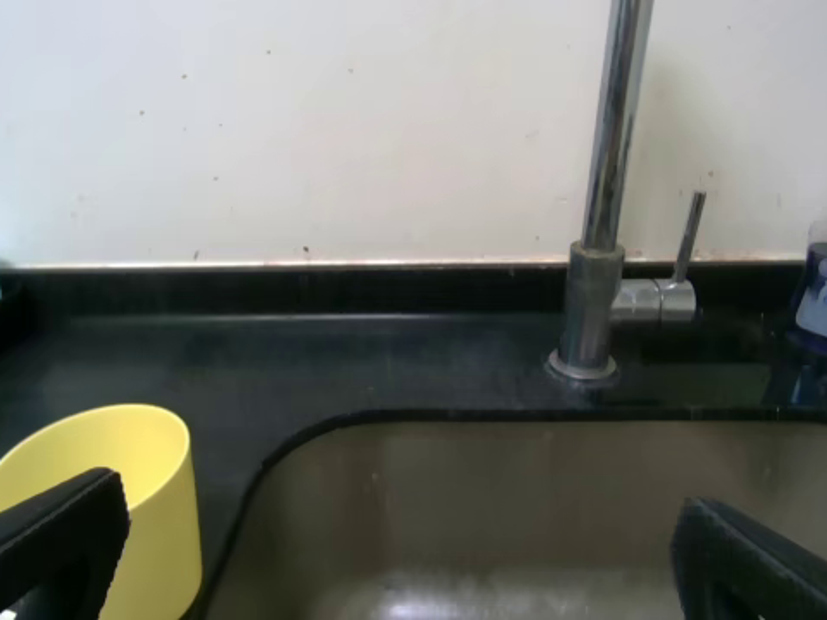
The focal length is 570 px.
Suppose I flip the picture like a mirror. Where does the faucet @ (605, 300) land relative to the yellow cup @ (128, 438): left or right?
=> left
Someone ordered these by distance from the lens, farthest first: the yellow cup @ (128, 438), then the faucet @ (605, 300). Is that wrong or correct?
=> wrong
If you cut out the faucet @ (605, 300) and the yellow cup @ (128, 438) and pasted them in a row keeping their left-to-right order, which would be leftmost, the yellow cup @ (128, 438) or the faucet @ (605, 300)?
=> the yellow cup
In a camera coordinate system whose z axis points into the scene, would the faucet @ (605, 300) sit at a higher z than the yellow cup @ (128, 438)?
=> yes
